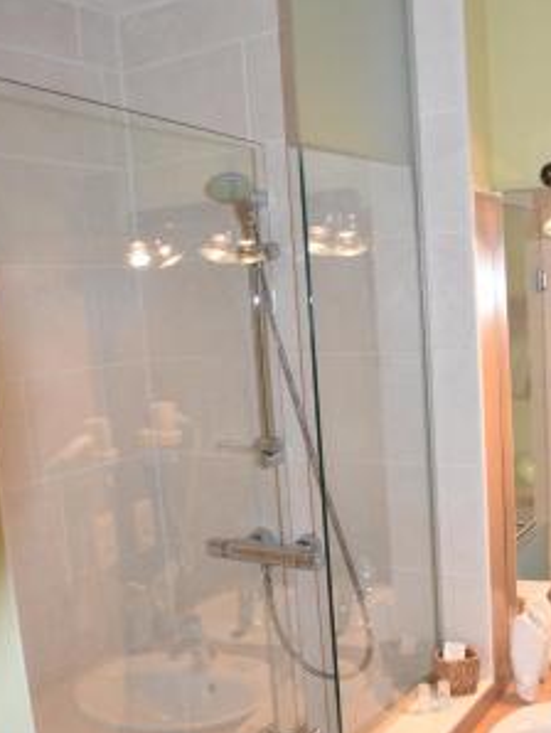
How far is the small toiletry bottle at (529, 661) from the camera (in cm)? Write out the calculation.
Opposite edges: (527, 611), (527, 703)
Actual span ≈ 20.2 cm
Apparent span = 703 - 611 = 92 px
Focal length ≈ 830 px
Distance from the camera = focal length * actual span / apparent span = 830 * 20.2 / 92 = 182.2 cm
